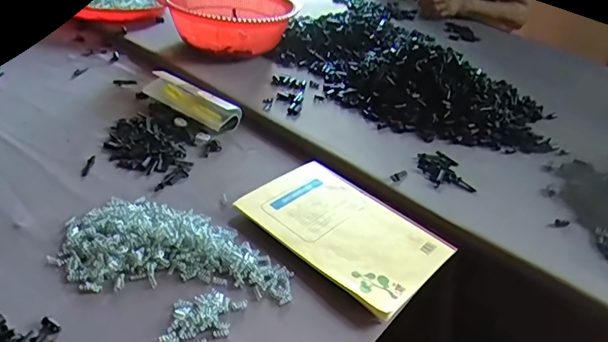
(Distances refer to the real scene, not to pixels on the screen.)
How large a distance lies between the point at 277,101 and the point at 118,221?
0.342 meters

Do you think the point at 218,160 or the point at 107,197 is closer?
the point at 107,197

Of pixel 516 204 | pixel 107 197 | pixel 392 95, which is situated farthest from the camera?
pixel 392 95

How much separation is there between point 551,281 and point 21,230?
535mm

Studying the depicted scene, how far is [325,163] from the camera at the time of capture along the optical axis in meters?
0.622

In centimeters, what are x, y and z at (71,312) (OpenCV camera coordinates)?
(-19.4, 11.8, 39.2)

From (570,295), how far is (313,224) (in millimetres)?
271

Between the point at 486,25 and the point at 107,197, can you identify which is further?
the point at 486,25

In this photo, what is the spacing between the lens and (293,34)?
3.057 feet

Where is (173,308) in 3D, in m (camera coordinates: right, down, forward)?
(-0.114, 0.119, 0.411)

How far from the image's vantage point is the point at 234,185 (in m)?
0.565

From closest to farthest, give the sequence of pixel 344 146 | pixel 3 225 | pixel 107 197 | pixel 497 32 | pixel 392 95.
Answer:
pixel 3 225, pixel 107 197, pixel 344 146, pixel 392 95, pixel 497 32

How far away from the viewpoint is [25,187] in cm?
51.9

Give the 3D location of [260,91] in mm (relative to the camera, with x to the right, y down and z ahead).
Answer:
(-71, -128, 764)

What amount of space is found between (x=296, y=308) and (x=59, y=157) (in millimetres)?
356

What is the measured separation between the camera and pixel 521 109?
2.695 ft

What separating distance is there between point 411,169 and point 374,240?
16.6 centimetres

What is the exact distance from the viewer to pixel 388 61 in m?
0.817

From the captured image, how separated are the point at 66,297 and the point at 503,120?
65.9cm

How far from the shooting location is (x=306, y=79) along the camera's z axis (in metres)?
0.829

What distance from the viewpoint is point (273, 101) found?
73.4 cm

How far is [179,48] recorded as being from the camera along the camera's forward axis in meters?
0.865

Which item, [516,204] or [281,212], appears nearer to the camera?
[281,212]
